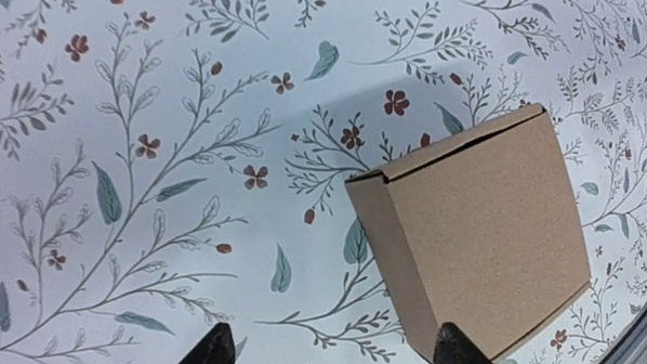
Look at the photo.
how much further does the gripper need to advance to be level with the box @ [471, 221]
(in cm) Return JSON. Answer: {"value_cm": 6.5}
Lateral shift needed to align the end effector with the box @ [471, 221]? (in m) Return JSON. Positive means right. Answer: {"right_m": 0.060}
